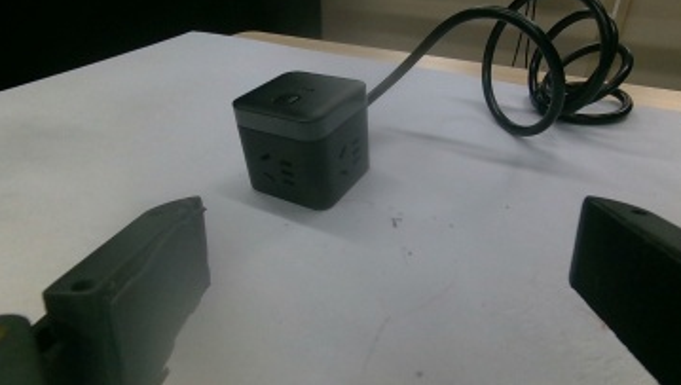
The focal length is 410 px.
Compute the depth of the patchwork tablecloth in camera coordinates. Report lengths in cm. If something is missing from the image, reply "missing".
missing
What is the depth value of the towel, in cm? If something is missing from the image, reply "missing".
missing
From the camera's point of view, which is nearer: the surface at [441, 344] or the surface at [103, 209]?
the surface at [441, 344]
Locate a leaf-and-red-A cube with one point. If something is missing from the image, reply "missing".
missing
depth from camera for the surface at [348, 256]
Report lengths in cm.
20.3 cm
